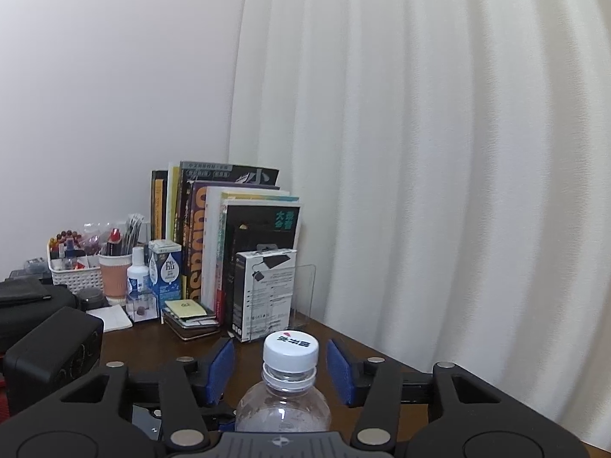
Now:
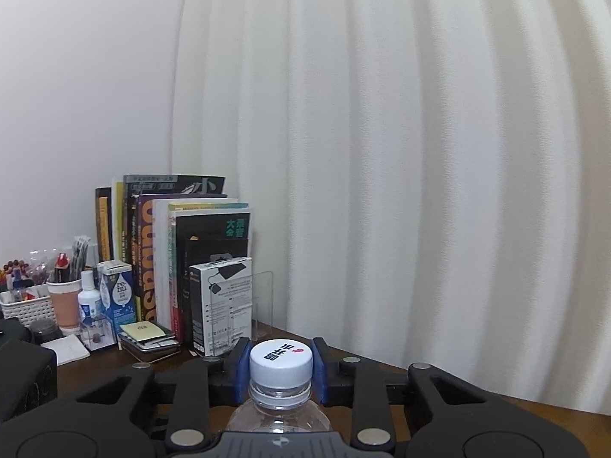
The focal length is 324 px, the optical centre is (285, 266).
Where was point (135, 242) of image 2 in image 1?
[186, 225]
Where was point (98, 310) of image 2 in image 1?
[145, 285]
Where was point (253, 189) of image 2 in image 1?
[304, 184]
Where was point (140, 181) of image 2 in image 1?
[196, 168]
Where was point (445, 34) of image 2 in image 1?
[498, 47]
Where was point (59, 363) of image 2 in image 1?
[105, 330]
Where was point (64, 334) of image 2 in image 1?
[109, 303]
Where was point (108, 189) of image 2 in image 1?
[165, 172]
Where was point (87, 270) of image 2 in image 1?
[138, 246]
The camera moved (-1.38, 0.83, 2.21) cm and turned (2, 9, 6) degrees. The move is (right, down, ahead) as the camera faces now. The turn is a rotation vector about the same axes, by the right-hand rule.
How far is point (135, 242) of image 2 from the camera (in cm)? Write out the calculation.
In image 1: (186, 225)
Lens distortion: too large to triangulate
Depth by eye ≈ 49.4 cm
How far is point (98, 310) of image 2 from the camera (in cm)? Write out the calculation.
In image 1: (145, 285)
Lens distortion: too large to triangulate
Depth by eye ≈ 48.4 cm
